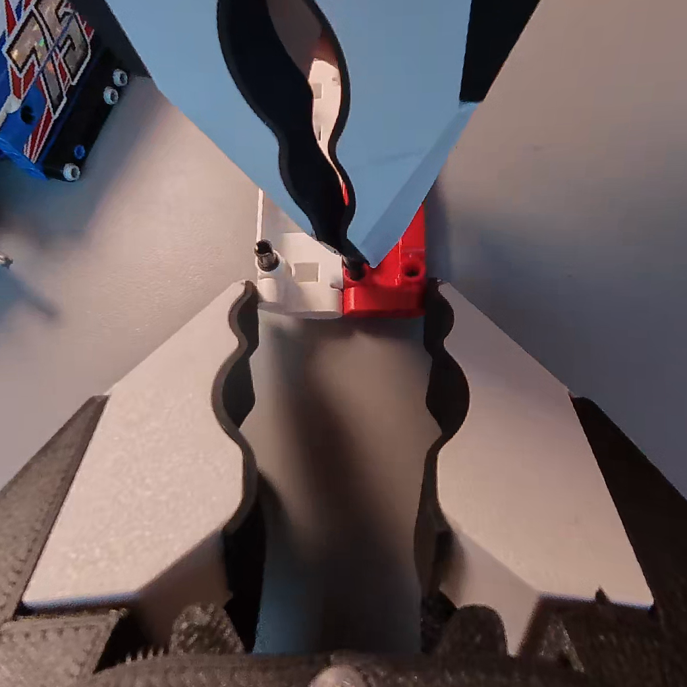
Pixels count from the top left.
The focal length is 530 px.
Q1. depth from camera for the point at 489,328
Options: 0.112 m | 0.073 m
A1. 0.112 m

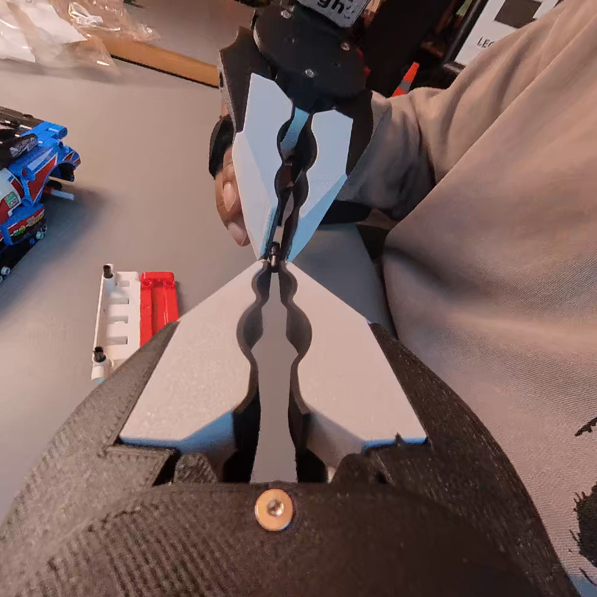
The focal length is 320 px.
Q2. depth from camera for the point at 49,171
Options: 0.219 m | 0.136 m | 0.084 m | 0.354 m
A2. 0.219 m

